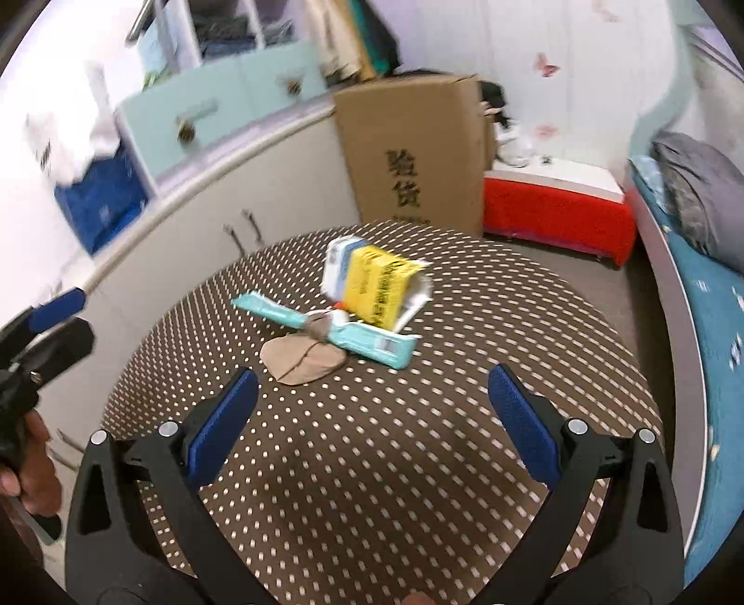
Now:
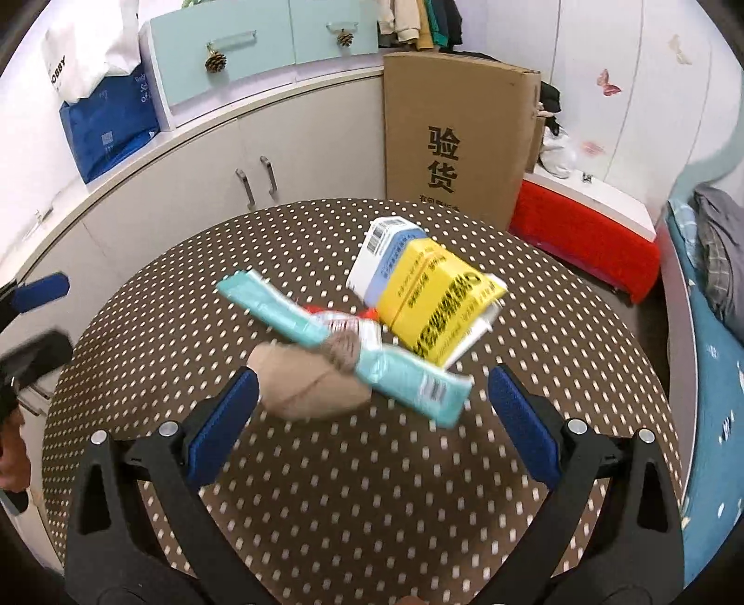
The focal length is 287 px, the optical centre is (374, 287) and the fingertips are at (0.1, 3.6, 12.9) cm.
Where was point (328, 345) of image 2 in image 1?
[308, 324]
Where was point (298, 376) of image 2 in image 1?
[293, 351]
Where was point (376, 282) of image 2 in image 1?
[339, 284]
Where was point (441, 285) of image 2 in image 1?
[377, 274]
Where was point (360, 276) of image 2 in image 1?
[329, 283]
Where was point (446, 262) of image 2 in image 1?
[379, 258]
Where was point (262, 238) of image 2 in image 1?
[257, 273]
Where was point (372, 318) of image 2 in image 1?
[340, 307]
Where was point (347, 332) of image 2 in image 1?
[321, 315]
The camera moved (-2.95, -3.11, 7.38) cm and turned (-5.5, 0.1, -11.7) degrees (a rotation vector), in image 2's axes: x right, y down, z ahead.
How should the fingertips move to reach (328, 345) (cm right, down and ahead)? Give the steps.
Match in image 1: (308, 324)
Lens distortion: small
Without the rotation = (308, 324) rotated by (5.5, -0.1, 11.7) degrees = (305, 282)
Disparity in y = 282 - 345 = -63 px
Pixels from centre = 282 - 287 = -5 px
Depth = (focal length * move down - pixels from centre * move ahead) / disparity = (287 * (-3.11) - (-5) * 7.38) / (-63) = (-892.57 - (-36.9)) / (-63) = -855.67 / (-63) = 13.6 cm
Right of the camera = (x - centre x) * depth / focal length = (328 - 374) * 13.6 / 287 = -2.2 cm
Down from the camera = (y - centre y) * depth / focal length = (345 - 287) * 13.6 / 287 = 2.7 cm
Offset = (right, down, depth) - fingertips = (-2.2, 2.7, 13.6) - (0.1, 3.6, 12.9) = (-2.3, -0.9, 0.7) cm
If I closed now, would that point be between the fingertips? maybe
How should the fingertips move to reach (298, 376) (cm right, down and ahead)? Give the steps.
Match in image 1: (293, 351)
Lens distortion: small
Without the rotation = (293, 351) rotated by (5.5, -0.1, 11.7) degrees = (285, 305)
Disparity in y = 305 - 376 = -71 px
Pixels from centre = 305 - 287 = 18 px
Depth = (focal length * move down - pixels from centre * move ahead) / disparity = (287 * (-3.11) - 18 * 7.38) / (-71) = (-892.57 - 132.84) / (-71) = -1025.41 / (-71) = 14.4 cm
Right of the camera: about -4.1 cm
Down from the camera: about 4.8 cm
Offset = (right, down, depth) - fingertips = (-4.1, 4.8, 14.4) - (0.1, 3.6, 12.9) = (-4.2, 1.2, 1.5) cm
If I closed now, would that point be between the fingertips? maybe
